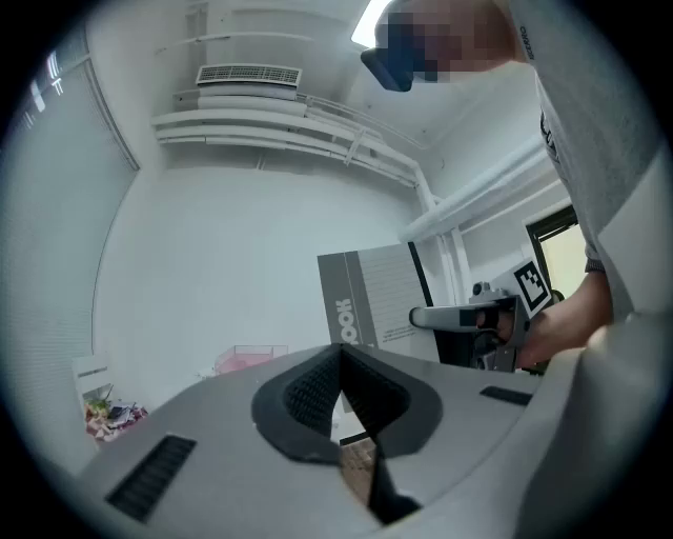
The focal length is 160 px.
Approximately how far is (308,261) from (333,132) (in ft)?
3.783

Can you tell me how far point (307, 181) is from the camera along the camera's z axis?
157.1 centimetres

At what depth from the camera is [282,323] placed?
106.1 centimetres

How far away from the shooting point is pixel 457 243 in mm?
1333

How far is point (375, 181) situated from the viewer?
1.935m

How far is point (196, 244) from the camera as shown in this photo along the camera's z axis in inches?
39.49

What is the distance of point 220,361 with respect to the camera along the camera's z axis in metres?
0.542

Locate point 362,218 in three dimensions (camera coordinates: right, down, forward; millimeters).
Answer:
(267, -504, 1647)

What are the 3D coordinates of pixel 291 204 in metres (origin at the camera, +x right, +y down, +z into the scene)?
(-0.429, -0.575, 1.418)

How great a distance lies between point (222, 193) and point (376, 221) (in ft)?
5.267

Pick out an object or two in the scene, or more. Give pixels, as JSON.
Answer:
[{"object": "pink see-through box", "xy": [250, 358]}]

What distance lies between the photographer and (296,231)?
1343 mm

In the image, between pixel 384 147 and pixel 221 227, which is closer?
pixel 221 227

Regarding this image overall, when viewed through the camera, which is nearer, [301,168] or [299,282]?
[299,282]

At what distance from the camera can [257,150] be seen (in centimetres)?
132.0

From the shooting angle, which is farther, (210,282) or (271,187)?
(271,187)

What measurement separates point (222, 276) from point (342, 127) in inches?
61.48

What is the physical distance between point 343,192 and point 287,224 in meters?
0.765
